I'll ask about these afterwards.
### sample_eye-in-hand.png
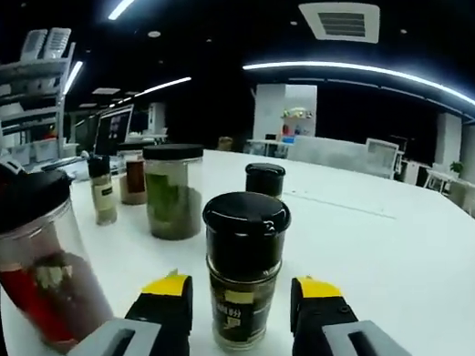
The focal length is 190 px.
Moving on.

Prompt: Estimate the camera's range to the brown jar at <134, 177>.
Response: 0.33 metres

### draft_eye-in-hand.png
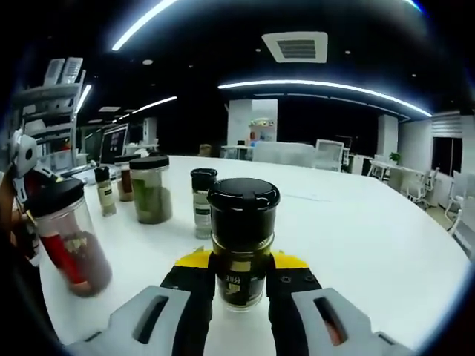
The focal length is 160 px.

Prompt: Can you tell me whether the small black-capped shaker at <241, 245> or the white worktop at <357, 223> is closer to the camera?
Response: the small black-capped shaker

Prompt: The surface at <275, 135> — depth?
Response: 3.87 metres

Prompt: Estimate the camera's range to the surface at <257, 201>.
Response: 0.08 metres

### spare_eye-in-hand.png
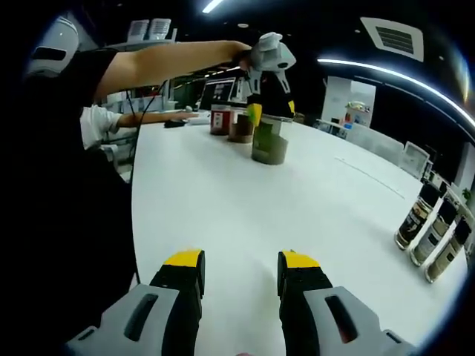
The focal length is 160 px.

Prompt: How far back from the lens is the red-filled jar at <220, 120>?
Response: 0.50 metres

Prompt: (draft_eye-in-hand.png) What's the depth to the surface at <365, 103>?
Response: 3.53 metres

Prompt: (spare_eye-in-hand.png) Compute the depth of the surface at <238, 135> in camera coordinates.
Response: 0.46 metres

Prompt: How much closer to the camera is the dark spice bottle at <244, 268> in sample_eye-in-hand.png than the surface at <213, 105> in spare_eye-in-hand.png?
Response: 0.41 metres

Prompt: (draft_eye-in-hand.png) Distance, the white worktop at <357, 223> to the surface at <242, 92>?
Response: 5.32 metres

